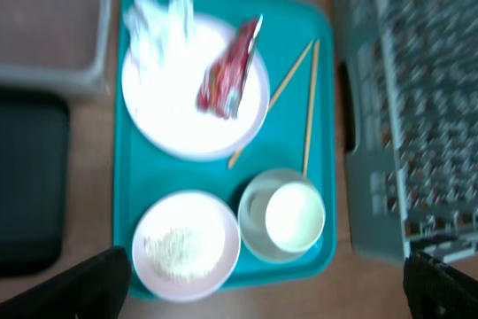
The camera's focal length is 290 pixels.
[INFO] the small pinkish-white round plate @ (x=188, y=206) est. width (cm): 12.1
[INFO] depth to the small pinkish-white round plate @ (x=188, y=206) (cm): 35.6
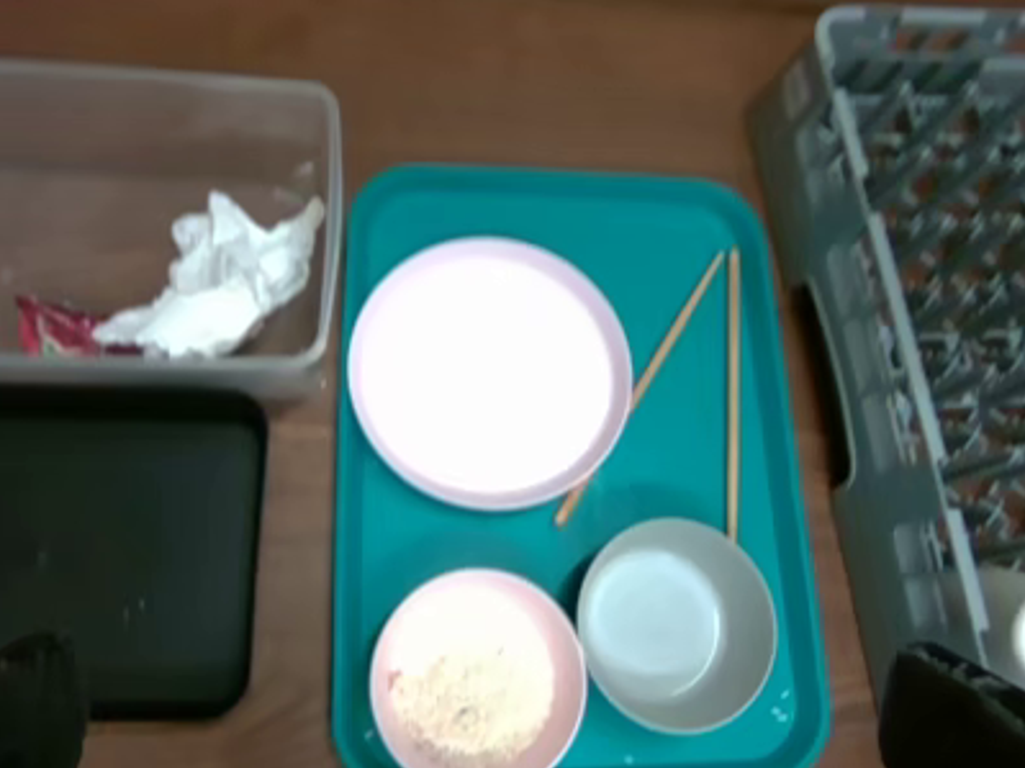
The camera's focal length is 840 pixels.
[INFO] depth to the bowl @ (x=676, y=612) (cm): 52.5
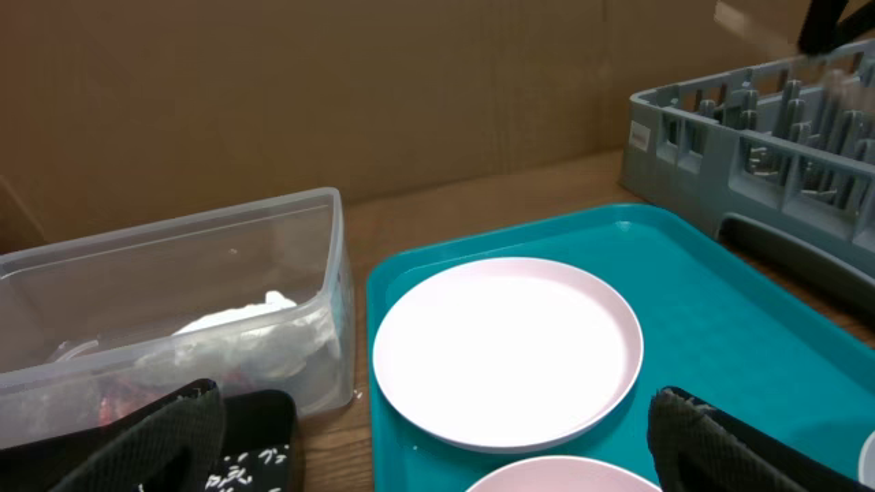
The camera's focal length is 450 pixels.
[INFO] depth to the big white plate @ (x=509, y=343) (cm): 33.1
